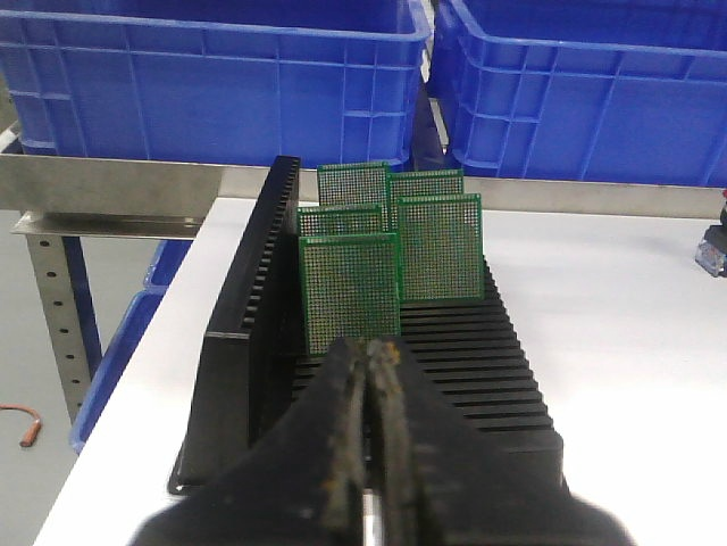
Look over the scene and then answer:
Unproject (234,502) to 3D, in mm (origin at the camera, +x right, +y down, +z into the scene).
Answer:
(-14, 27, 61)

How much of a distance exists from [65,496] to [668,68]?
1.956ft

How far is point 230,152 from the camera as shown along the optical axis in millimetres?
594

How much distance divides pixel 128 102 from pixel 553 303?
44.4 centimetres

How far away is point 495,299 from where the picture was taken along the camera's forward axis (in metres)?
0.40

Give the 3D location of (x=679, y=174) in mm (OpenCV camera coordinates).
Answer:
(348, -81, 620)

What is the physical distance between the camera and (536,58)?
535 millimetres

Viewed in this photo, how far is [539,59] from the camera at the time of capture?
1.757 feet

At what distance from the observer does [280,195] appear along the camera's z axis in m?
0.40

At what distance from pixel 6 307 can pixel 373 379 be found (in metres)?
1.83

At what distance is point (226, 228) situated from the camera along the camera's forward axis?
0.55 m

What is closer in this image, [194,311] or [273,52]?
[194,311]

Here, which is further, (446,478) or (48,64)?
(48,64)

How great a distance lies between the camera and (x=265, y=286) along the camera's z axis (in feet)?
0.97

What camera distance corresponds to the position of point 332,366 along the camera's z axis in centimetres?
10.8

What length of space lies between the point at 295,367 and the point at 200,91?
331 mm

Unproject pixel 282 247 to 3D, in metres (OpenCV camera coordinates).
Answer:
(-0.054, 0.000, 0.364)

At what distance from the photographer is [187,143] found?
0.59 meters

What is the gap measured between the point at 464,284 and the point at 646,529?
0.581 ft

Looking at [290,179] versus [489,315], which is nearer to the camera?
[489,315]

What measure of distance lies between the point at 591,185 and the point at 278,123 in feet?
1.13

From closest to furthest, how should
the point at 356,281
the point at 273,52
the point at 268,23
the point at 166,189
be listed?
1. the point at 356,281
2. the point at 273,52
3. the point at 166,189
4. the point at 268,23

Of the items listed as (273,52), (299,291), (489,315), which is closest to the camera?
(489,315)
